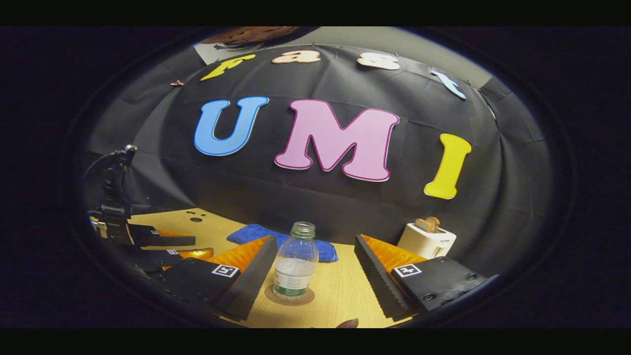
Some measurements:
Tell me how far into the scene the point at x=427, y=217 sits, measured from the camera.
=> 0.571 m.
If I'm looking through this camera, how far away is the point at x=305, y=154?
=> 0.573 m.
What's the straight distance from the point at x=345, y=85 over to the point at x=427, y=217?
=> 0.722 m.
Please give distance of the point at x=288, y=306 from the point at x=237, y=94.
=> 0.893 m.
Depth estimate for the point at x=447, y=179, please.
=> 0.529 m.
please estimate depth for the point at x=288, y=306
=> 0.252 m.
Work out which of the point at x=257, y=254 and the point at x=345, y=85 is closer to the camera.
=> The point at x=257, y=254.
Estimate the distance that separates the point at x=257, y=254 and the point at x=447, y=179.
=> 0.776 m.
